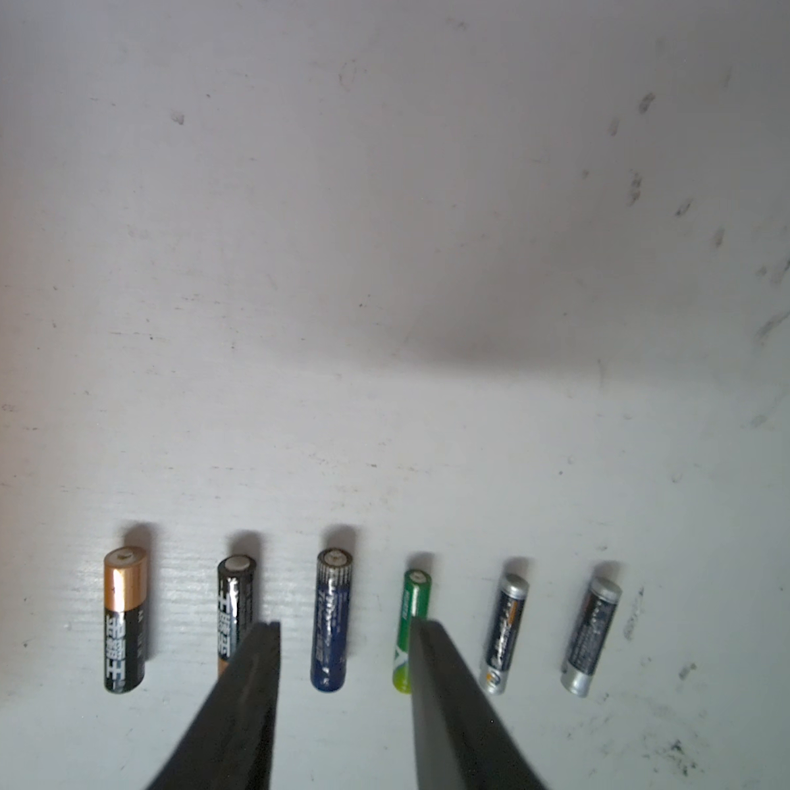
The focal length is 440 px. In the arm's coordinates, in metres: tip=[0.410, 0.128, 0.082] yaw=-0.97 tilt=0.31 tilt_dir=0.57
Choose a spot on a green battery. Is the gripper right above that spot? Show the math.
Green battery: at (416, 590)
Where the gripper would land: (338, 509)
Offset right in the image ≈ 0.029 m
Offset up in the image ≈ -0.026 m
Image right, in the arm's axes = (cos(yaw), sin(yaw)) = (cos(-0.97), sin(-0.97)) = (0.565, -0.825)
Image up, in the arm's axes = (-sin(yaw), cos(yaw)) = (0.825, 0.565)
Move = offset right × image right + offset up × image up = 0.029 × (0.565, -0.825) + (-0.026) × (0.825, 0.565) = (-0.005, -0.039) m
Goal = tip + move = (0.410, 0.128) + (-0.005, -0.039) = (0.405, 0.089) m
Length of the move = √((-0.005)² + (-0.039)²) = 0.039 m
Lined up (within 0.02 m)? 0.039 ≥ 0.02, so no
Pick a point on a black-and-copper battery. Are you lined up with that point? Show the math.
Black-and-copper battery: at (126, 561)
Where the gripper would land: (338, 509)
Offset right in the image ≈ -0.076 m
Offset up in the image ≈ -0.015 m
Image right, in the arm's axes = (cos(yaw), sin(yaw)) = (cos(-0.97), sin(-0.97)) = (0.565, -0.825)
Image up, in the arm's axes = (-sin(yaw), cos(yaw)) = (0.825, 0.565)
Move = offset right × image right + offset up × image up = -0.076 × (0.565, -0.825) + (-0.015) × (0.825, 0.565) = (-0.055, 0.054) m
Goal = tip + move = (0.410, 0.128) + (-0.055, 0.054) = (0.355, 0.182) m
Length of the move = √((-0.055)² + 0.054²) = 0.077 m
Lined up (within 0.02 m)? 0.077 ≥ 0.02, so no
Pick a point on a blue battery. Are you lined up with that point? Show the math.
Blue battery: at (333, 561)
Where the gripper would land: (338, 509)
Offset right in the image ≈ -0.002 m
Offset up in the image ≈ -0.015 m
Image right, in the arm's axes = (cos(yaw), sin(yaw)) = (cos(-0.97), sin(-0.97)) = (0.565, -0.825)
Image up, in the arm's axes = (-sin(yaw), cos(yaw)) = (0.825, 0.565)
Move = offset right × image right + offset up × image up = -0.002 × (0.565, -0.825) + (-0.015) × (0.825, 0.565) = (-0.014, -0.007) m
Goal = tip + move = (0.410, 0.128) + (-0.014, -0.007) = (0.396, 0.121) m
Length of the move = √((-0.014)² + (-0.007)²) = 0.016 m
Lined up (within 0.02 m)? 0.016 < 0.02, so yes
